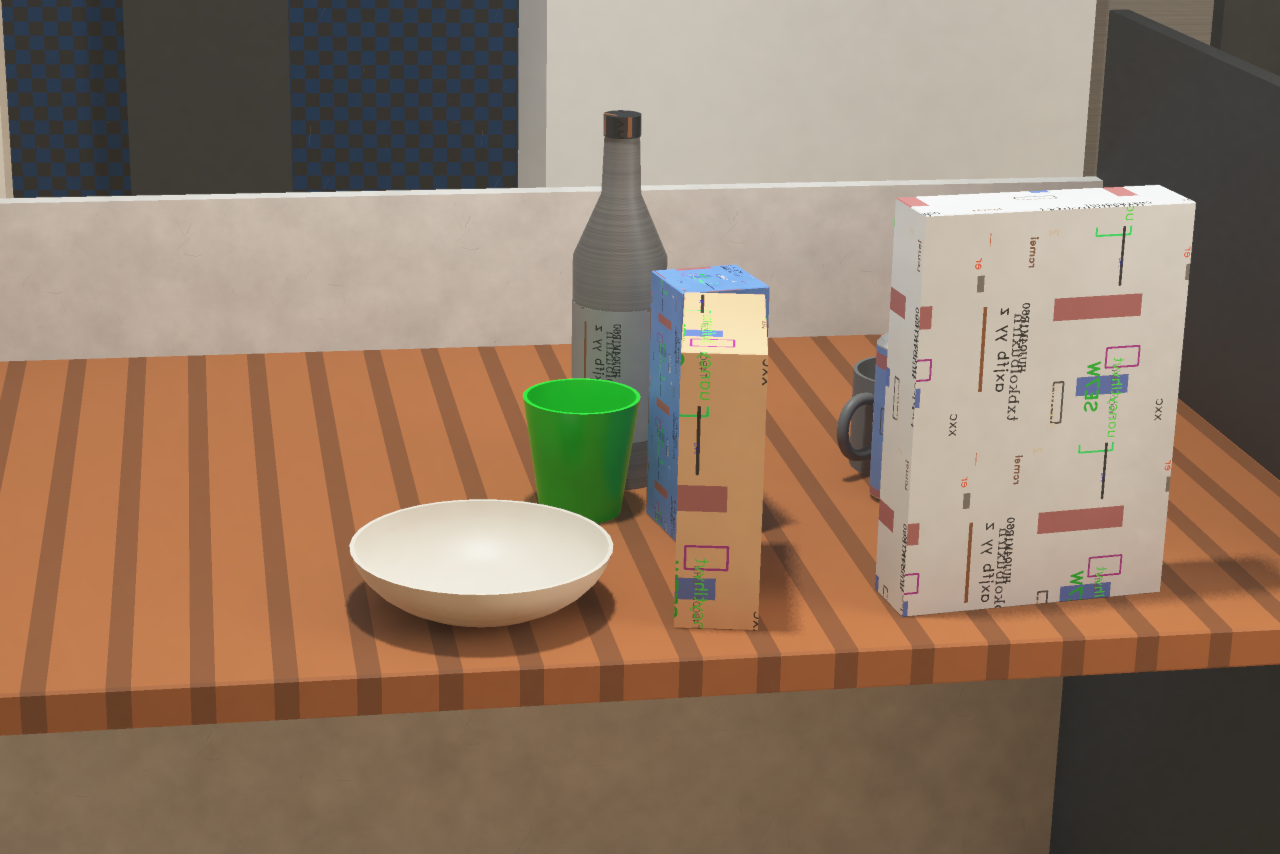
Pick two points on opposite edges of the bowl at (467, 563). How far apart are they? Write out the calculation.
Real span ≈ 18.1 cm
Edges: (354, 563), (608, 563)
Span in the image = 608 − 354 = 254 px
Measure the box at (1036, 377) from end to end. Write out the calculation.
Real span ≈ 29.9 cm
Edges: (1024, 604), (1046, 191)
Span in the image = √((1046 − 1024)² + (604 − 191)²) = 414 px
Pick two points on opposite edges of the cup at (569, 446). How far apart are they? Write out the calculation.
Real span ≈ 7.8 cm
Edges: (529, 440), (629, 456)
Span in the image = √((629 − 529)² + (456 − 440)²) = 101 px
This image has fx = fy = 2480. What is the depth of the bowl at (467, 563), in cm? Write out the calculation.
Distance = focal length × real span / span in the image = 2480 × 18.1 / 254 = 176.7 cm
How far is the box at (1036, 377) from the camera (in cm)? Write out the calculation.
Distance = focal length × real span / span in the image = 2480 × 29.9 / 414 = 179.1 cm
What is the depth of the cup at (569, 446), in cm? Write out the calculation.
Distance = focal length × real span / span in the image = 2480 × 7.8 / 101 = 191.5 cm
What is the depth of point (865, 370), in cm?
208.5
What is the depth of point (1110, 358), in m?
1.747
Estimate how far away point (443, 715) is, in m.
2.499
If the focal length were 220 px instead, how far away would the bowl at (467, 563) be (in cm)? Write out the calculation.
Distance = focal length × real span / span in the image = 220 × 18.1 / 254 = 15.7 cm
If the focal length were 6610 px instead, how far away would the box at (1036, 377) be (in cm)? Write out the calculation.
Distance = focal length × real span / span in the image = 6610 × 29.9 / 414 = 477.4 cm
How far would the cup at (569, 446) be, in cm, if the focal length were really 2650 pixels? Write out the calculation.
Distance = focal length × real span / span in the image = 2650 × 7.8 / 101 = 204.7 cm
